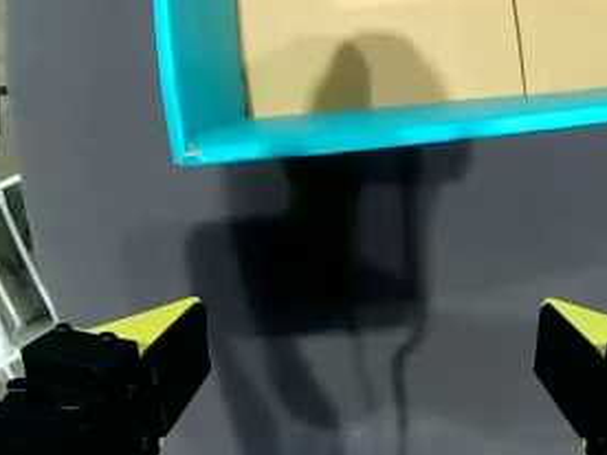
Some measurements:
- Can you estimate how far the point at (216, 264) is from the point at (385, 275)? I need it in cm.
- Best guess: 14 centimetres.
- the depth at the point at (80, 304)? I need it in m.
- Approximately 0.41 metres.
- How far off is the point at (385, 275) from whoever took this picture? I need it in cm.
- Roughly 37 centimetres.
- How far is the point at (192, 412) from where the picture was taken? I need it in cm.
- Depth: 43 centimetres.
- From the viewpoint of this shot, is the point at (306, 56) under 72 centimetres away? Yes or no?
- yes
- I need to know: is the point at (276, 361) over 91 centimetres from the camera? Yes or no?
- no
